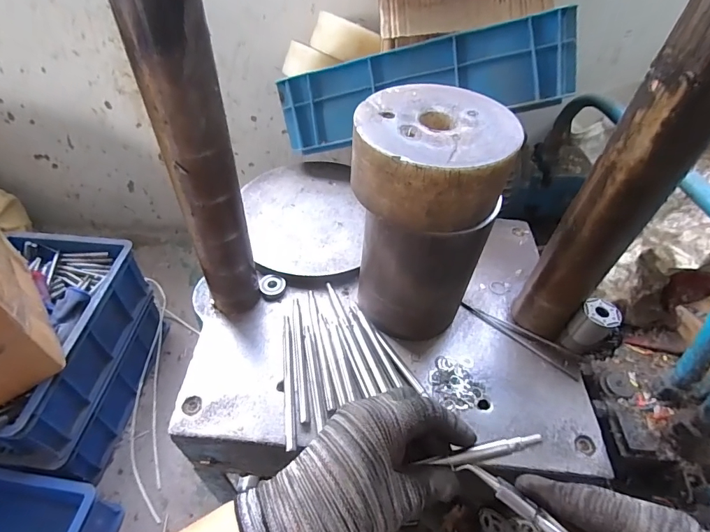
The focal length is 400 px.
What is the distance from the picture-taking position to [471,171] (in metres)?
0.33

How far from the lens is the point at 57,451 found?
649 mm

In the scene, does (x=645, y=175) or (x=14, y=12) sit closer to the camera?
(x=645, y=175)

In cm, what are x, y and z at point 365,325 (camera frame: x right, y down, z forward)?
(1.1, 7.3, 49.8)

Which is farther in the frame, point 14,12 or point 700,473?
point 14,12

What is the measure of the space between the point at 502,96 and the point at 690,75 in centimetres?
33.9

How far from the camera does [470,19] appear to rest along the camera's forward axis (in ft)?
1.99

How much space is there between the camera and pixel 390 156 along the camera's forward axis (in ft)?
1.09

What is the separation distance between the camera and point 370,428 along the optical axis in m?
0.27

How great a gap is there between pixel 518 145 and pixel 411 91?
12.4 cm

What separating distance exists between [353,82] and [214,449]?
544 millimetres

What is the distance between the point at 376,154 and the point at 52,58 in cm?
92.8

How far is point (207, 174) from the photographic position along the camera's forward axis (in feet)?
1.20

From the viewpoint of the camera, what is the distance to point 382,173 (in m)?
0.35

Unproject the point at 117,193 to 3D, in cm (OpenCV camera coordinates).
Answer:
(-69.4, -21.0, 112.1)

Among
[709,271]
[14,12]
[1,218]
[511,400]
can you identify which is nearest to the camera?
[511,400]

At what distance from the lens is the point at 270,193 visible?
2.148ft

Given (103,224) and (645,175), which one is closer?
(645,175)

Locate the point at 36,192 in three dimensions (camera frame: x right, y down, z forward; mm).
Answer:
(-935, -216, 1112)

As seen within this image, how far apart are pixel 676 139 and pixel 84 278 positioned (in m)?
0.94

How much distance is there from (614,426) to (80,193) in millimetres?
1344

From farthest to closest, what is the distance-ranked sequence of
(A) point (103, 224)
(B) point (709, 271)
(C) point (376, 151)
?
(A) point (103, 224), (B) point (709, 271), (C) point (376, 151)

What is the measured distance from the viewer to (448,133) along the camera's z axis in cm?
35.8
